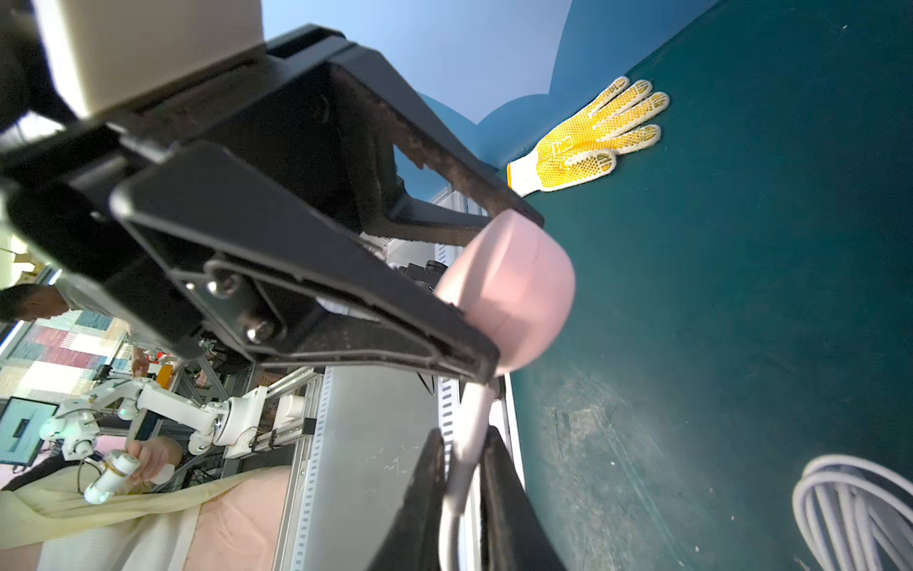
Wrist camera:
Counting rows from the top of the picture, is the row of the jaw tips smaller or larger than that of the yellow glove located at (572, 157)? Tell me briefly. The row number is larger for the jaw tips.
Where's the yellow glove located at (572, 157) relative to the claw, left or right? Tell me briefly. Confirmed: right.
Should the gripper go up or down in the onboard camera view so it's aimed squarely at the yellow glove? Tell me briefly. Up, in the image.
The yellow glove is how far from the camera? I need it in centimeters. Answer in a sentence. I'd say 45.7 cm.
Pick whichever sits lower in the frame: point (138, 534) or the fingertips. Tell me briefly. Point (138, 534) is lower in the frame.
